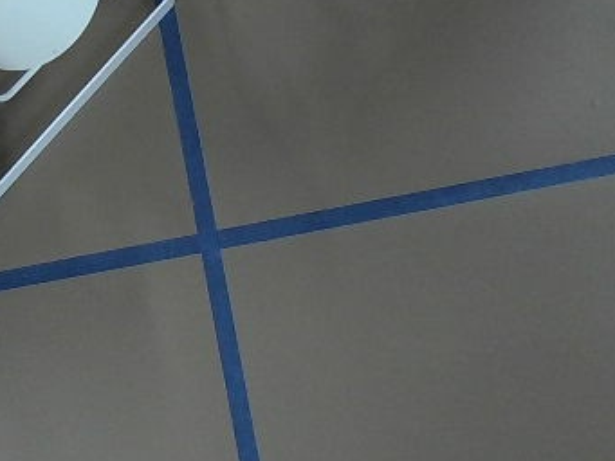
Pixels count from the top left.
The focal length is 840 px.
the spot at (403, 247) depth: 42.8 cm.
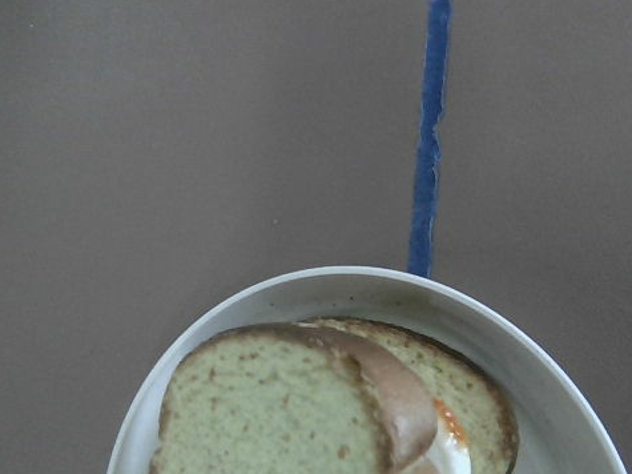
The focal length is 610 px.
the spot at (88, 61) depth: 33.7 cm.
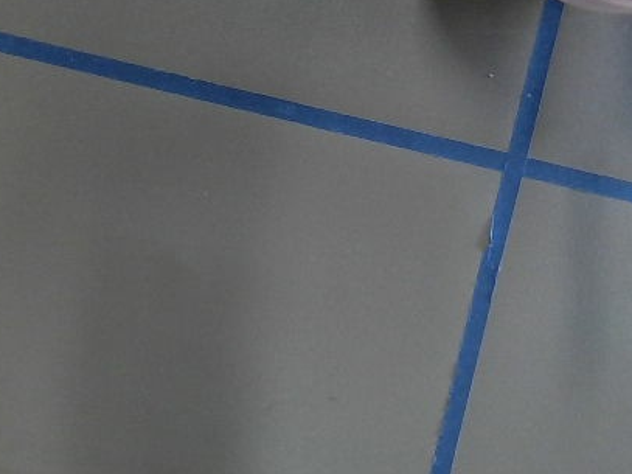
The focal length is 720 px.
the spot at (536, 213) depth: 37.6 cm.
